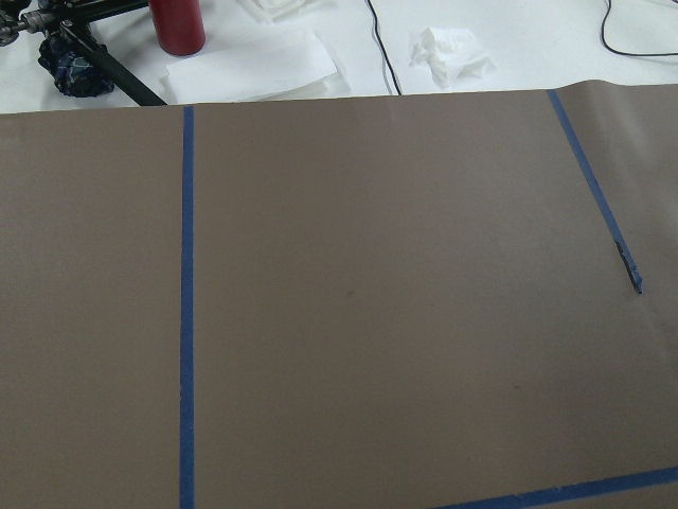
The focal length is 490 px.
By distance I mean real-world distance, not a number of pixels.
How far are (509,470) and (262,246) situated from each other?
26.8 centimetres

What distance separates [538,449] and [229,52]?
2.008ft

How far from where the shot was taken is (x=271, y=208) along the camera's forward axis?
45.8cm

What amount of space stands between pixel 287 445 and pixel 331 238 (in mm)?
180

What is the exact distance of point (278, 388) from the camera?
0.382 metres

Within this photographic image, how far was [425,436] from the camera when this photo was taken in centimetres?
37.5

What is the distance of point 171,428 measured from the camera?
0.363 meters

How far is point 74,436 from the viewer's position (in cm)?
35.6

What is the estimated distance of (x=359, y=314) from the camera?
41.7 centimetres

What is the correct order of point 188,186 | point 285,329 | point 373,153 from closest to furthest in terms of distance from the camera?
point 285,329 < point 188,186 < point 373,153

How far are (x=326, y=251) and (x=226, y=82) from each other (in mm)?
346

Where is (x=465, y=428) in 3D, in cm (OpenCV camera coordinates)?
(9.7, 13.2, 38.0)

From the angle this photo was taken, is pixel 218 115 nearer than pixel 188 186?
No

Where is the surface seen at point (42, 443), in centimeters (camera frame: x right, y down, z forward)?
(-21.3, 13.4, 35.1)

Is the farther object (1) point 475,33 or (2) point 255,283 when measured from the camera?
(1) point 475,33

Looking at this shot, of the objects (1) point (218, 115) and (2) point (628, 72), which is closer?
(1) point (218, 115)

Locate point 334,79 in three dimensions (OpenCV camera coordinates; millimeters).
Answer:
(-7, -247, 684)

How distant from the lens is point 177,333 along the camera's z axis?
0.396 meters

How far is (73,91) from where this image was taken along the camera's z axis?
609mm

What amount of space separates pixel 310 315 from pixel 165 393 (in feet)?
0.417

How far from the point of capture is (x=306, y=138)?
0.498 m

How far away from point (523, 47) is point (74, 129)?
632 mm

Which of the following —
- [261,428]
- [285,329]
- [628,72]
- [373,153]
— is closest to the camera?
[261,428]
